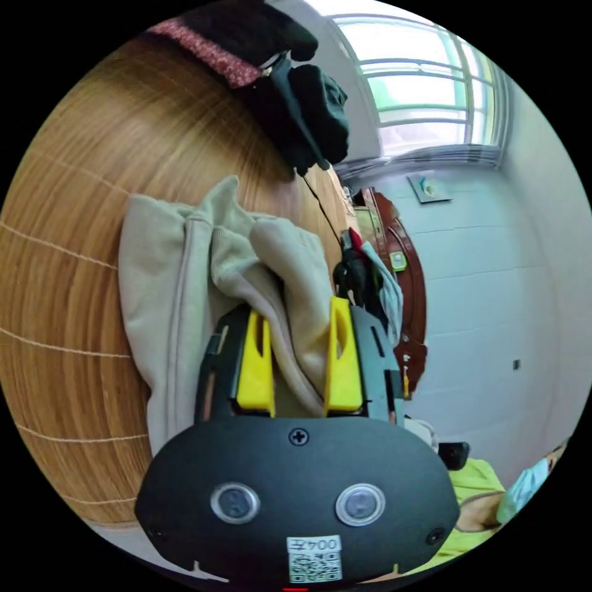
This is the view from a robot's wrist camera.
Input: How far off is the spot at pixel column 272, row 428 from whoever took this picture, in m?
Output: ~0.05 metres
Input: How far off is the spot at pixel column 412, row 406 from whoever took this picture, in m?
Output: ~1.64 metres
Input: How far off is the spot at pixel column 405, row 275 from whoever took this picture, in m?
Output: ~1.96 metres
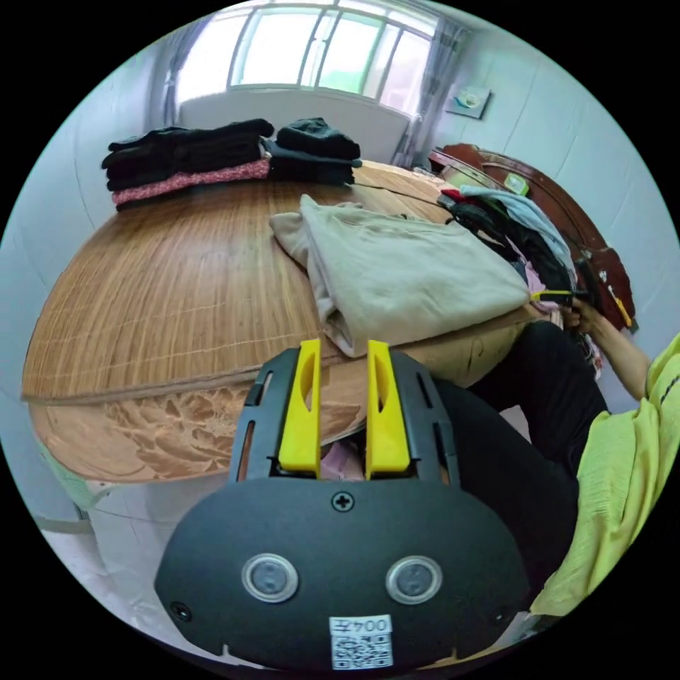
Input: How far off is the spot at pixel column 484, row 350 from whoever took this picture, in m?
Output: ~0.40 metres
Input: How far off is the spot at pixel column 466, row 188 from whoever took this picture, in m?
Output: ~0.85 metres
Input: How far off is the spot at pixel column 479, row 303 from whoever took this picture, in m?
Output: ~0.38 metres
